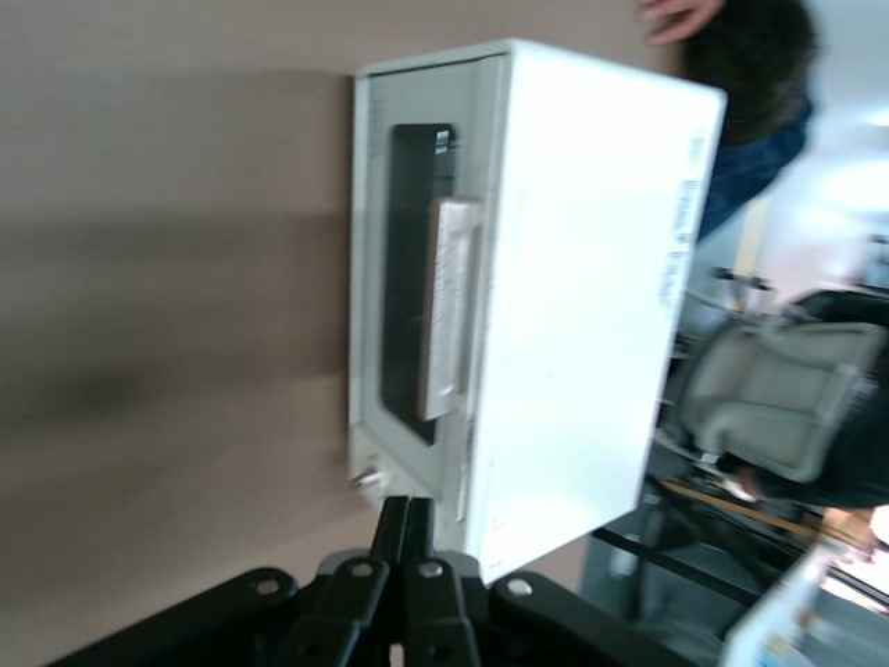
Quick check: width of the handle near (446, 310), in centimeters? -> approx. 2.5 cm
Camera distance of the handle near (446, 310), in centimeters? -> approx. 31.2 cm
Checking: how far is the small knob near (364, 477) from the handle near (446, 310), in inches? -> approx. 8.2 in
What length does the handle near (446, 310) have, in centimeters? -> approx. 13.3 cm
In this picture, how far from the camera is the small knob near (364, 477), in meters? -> approx. 0.454 m
